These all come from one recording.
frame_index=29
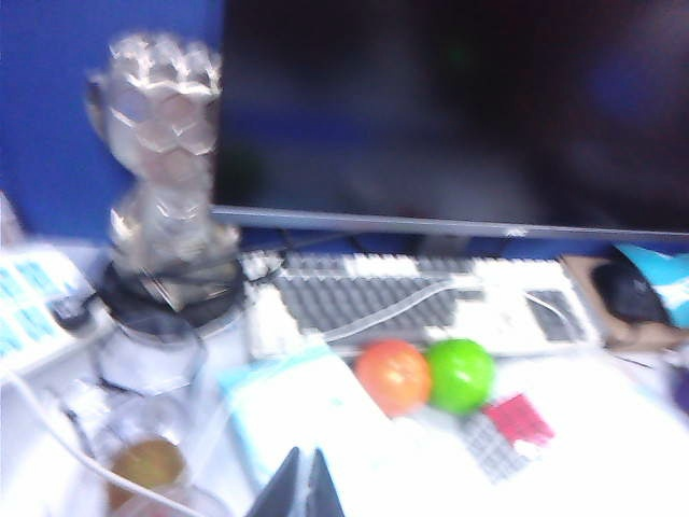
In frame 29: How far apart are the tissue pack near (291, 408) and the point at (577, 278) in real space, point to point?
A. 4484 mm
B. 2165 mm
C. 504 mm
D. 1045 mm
C
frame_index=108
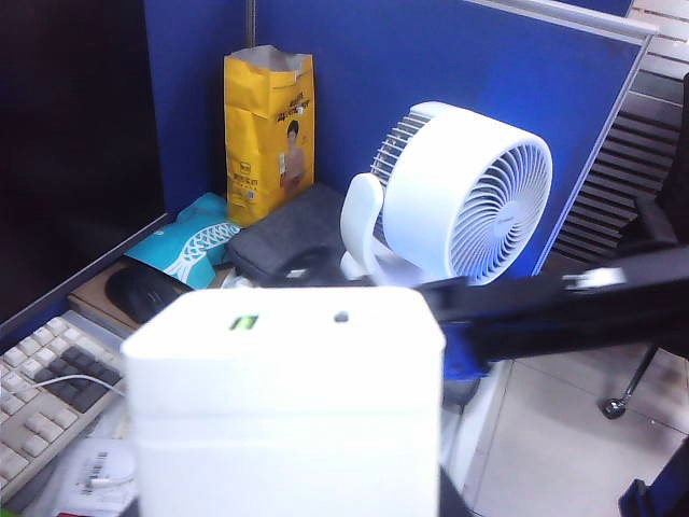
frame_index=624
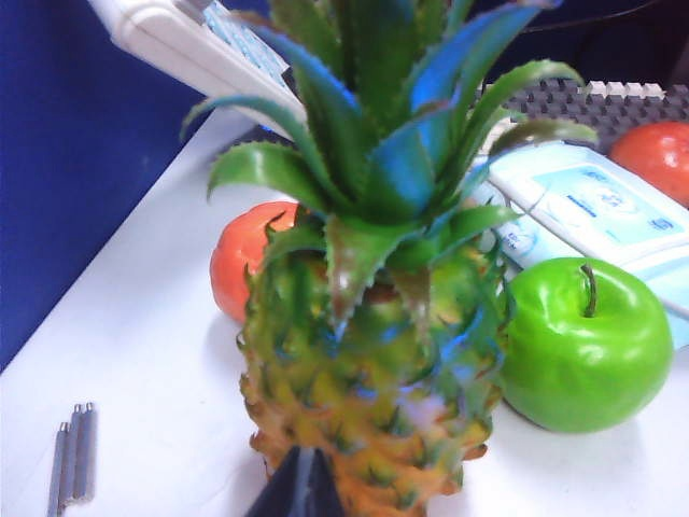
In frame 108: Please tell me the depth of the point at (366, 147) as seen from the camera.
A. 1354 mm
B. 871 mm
B
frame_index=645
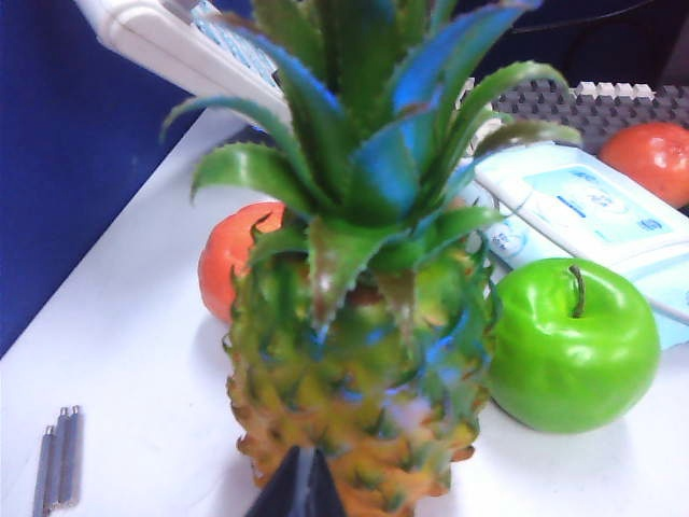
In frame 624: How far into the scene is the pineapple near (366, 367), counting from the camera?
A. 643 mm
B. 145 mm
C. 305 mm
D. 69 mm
B
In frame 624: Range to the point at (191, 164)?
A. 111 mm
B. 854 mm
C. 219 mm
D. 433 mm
D
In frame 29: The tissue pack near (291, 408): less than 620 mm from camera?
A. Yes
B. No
A
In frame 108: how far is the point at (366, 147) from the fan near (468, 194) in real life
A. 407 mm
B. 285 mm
A
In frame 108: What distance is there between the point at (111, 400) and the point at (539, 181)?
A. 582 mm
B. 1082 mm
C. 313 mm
A
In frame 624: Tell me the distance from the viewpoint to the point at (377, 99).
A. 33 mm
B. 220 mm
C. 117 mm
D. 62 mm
C
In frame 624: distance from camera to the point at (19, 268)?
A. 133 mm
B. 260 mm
B
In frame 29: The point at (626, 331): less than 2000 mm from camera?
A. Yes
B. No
A
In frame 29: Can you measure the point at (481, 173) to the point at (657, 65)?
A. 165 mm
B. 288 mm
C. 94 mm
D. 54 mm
A
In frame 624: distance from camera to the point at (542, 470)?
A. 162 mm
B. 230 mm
B
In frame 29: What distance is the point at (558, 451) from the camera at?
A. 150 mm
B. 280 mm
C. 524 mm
C
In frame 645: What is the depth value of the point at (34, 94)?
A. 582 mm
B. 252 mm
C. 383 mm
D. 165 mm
B
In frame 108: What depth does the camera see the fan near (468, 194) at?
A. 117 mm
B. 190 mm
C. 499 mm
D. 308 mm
C
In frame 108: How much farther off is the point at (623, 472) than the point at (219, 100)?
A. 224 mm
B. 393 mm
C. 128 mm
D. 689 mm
D
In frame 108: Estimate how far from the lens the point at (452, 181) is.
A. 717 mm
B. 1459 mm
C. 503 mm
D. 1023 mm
C
